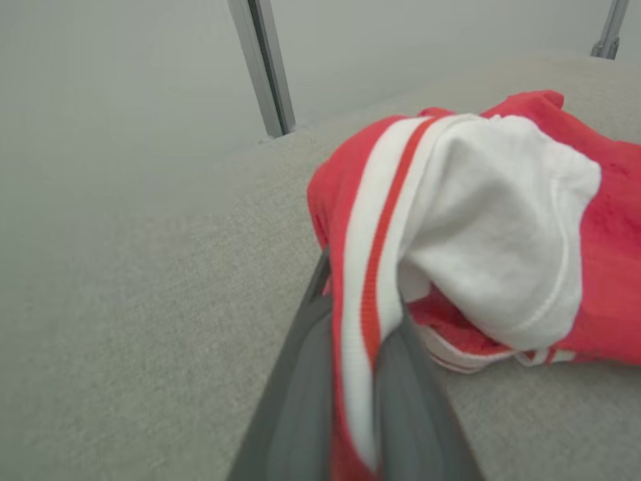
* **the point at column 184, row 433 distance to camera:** 0.146m
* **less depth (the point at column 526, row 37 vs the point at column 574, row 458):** the point at column 574, row 458
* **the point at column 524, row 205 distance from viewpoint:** 0.090m
